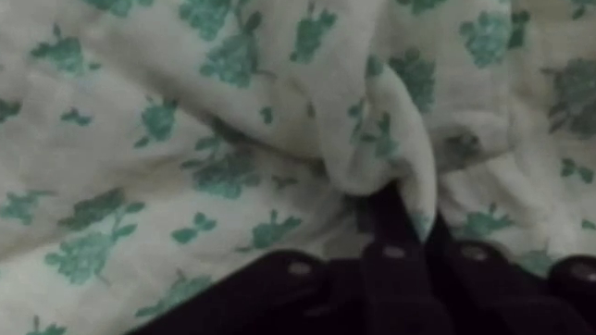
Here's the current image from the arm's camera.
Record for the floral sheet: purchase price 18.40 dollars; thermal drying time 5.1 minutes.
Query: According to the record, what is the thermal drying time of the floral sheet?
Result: The recorded thermal drying time of the floral sheet is 5.1 minutes.
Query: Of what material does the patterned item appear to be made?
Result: Thin woven fabric, possibly cotton.
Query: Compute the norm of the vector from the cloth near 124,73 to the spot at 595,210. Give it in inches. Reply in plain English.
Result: The distance from the cloth near 124,73 to the spot at 595,210 is 4.5 inches.
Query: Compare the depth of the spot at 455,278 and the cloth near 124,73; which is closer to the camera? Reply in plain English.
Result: The nearer to the camera, of the spot at 455,278 and the cloth near 124,73, is the spot at 455,278.
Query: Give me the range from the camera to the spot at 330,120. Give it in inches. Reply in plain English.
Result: The spot at 330,120 sits 5.5 inches from the camera.
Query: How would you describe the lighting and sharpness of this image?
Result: Dimly lit and rather blurry.
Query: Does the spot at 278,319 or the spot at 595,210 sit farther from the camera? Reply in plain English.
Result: Of the two, the spot at 278,319 and the spot at 595,210, the farther is the spot at 595,210.
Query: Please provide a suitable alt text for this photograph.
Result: A black robotic gripper pinches a fold of white fabric printed with green flowers.
